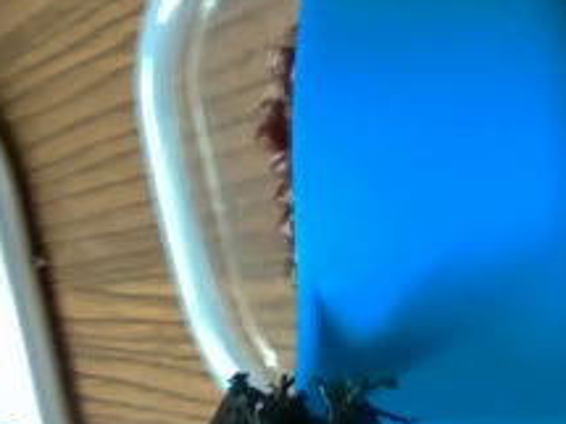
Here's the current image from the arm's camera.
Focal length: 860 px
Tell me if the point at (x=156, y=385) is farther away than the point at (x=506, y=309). Yes.
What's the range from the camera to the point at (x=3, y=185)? 323 millimeters.
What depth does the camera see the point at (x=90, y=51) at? 294 millimeters.
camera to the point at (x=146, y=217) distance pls 298 millimeters.
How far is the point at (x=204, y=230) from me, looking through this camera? 183 millimeters.
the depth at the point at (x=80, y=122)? 307 millimeters.
